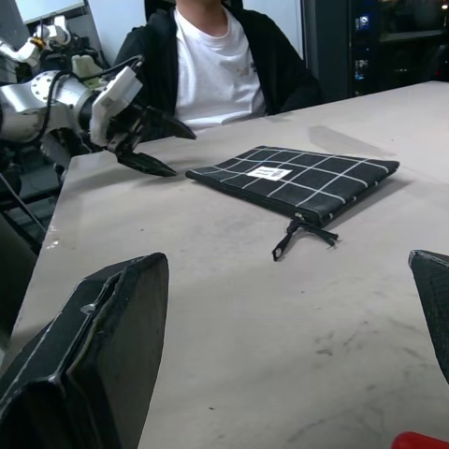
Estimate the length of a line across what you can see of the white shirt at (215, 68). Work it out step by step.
Real size ≈ 18.7 cm
Edges: (179, 69), (254, 68)
Apparent size = sqrt((254 - 179)^2 + (69 - 68)^2) = 75 px
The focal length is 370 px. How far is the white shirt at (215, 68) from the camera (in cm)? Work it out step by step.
Depth = focal length * real size / apparent size = 370 * 18.7 / 75 = 92.3 cm
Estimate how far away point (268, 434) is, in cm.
16.6
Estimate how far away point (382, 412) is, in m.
0.168
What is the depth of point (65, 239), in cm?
38.4
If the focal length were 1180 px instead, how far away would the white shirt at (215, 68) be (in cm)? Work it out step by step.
Depth = focal length * real size / apparent size = 1180 * 18.7 / 75 = 294.2 cm
